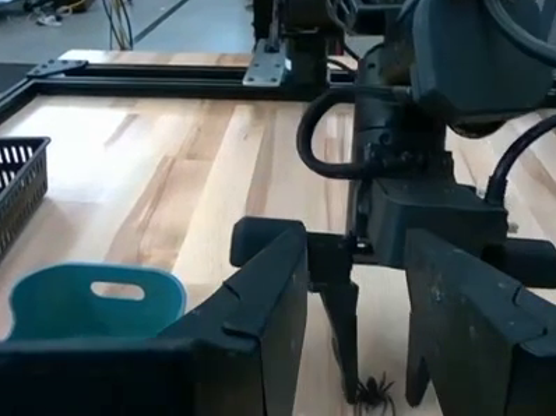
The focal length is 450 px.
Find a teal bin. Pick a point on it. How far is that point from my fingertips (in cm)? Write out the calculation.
Where the fingertips would meet: at (358, 247), depth ≈ 11.0 cm
Teal bin: at (59, 310), depth ≈ 27.4 cm
Forward = object depth - fingertip depth = 27.4 - 11.0 = 16.4 cm
Right of the fingertips ≈ -16.7 cm
Down from the fingertips ≈ 6.7 cm
Straight-line distance = √(forward² + right² + down²) = √(16.4² + (-16.7)² + 6.7²) = 24.3 cm
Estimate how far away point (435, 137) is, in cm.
24.9
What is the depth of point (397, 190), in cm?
21.6
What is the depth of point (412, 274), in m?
0.098
